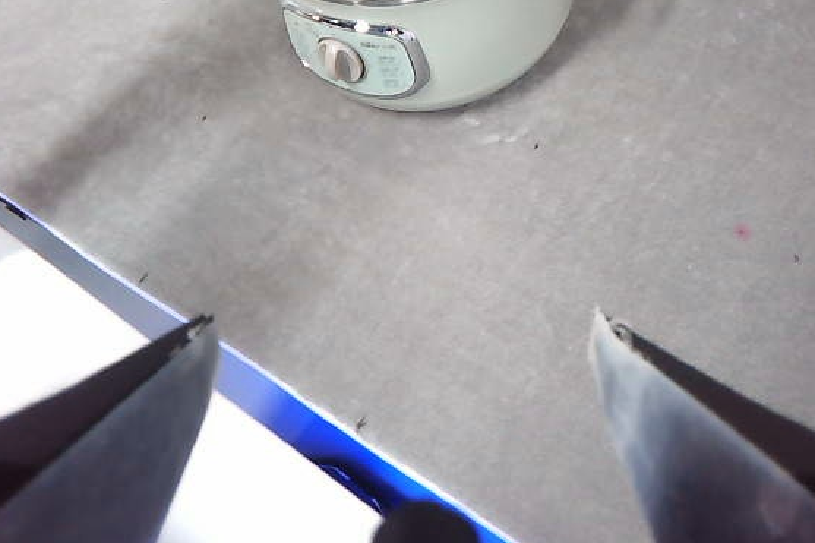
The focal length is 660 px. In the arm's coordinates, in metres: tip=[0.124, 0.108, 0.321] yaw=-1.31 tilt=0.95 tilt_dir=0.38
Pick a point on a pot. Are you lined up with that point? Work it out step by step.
Pot: pixel (479, 47)
Where the gripper would land if lowered vertically: (493, 526)
Gap right in the image ≈ 0.011 m, after correcting for the viewing angle (in raw pixels, the point is left of the landing spot)
Gap up in the image ≈ 0.301 m
Image right, in the arm's axes = (cos(yaw), sin(yaw)) = (cos(-1.31), sin(-1.31)) = (0.258, -0.966)
Image up, in the arm's axes = (-sin(yaw), cos(yaw)) = (0.966, 0.258)
Move = gap right × image right + gap up × image up = 0.011 × (0.258, -0.966) + 0.301 × (0.966, 0.258) = (0.294, 0.067) m
Goal = tip + move = (0.124, 0.108) + (0.294, 0.067) = (0.418, 0.175) m
Length of the move = √(0.294² + 0.067²) = 0.302 m
Lined up (within 0.02 m)? 0.302 ≥ 0.02, so no
